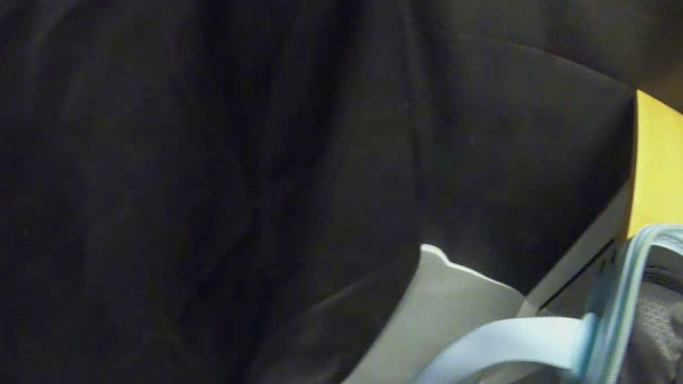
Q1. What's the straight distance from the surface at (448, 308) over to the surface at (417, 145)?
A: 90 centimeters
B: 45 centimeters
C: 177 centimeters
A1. B

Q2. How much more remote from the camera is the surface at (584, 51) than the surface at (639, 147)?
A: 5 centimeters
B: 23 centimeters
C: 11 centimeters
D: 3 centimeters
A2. C

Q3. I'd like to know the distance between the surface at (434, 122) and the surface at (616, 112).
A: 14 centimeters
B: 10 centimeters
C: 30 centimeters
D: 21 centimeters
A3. C

